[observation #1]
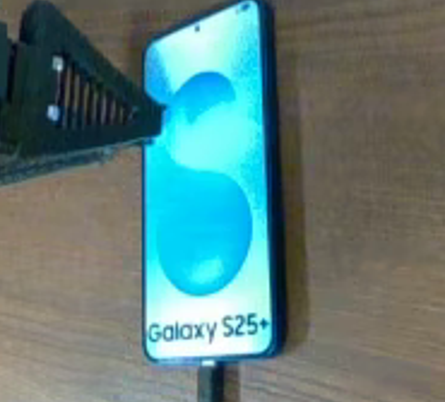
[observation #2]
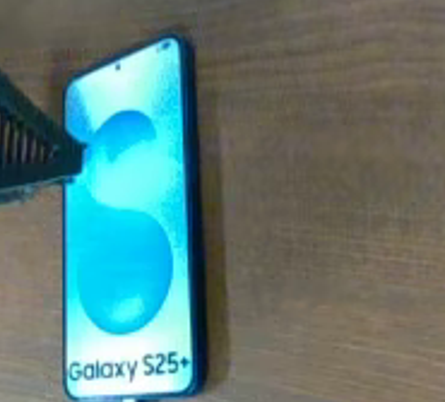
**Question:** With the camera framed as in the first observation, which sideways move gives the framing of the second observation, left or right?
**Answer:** Right

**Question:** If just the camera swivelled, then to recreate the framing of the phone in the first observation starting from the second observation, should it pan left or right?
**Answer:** Left

